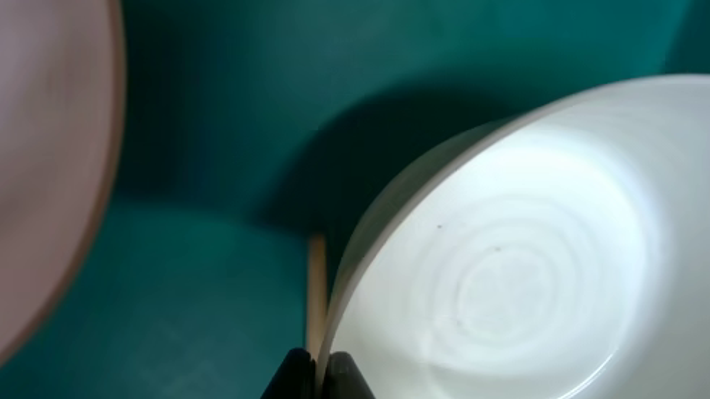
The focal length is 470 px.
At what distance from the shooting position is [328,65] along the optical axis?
0.360 feet

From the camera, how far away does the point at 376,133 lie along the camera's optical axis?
0.386 ft

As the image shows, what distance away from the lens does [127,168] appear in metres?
0.10

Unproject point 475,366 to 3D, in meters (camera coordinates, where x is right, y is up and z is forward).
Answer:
(0.035, -0.050, 0.142)

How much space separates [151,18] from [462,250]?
97 millimetres

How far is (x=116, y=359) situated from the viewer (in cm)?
11.6

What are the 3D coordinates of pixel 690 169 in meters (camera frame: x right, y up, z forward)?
(0.077, 0.007, 0.114)

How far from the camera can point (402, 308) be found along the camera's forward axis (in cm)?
13.1

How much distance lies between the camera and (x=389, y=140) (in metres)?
0.12

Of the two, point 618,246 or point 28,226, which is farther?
point 618,246

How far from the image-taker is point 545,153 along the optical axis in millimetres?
125

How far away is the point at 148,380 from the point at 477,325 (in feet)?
0.31

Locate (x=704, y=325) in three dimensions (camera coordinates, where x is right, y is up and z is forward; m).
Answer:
(0.091, -0.033, 0.128)

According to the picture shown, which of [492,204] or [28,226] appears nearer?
[28,226]

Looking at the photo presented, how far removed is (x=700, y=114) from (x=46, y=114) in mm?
136

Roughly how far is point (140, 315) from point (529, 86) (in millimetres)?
116

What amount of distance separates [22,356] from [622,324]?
0.16 m

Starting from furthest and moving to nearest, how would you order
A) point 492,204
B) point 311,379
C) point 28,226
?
1. point 492,204
2. point 28,226
3. point 311,379

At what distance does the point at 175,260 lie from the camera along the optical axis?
0.11 meters

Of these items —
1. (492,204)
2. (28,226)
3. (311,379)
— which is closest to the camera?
(311,379)

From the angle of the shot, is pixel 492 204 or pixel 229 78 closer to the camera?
pixel 229 78

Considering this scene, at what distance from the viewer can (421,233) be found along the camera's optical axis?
0.13 meters

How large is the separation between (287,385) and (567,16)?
0.362ft
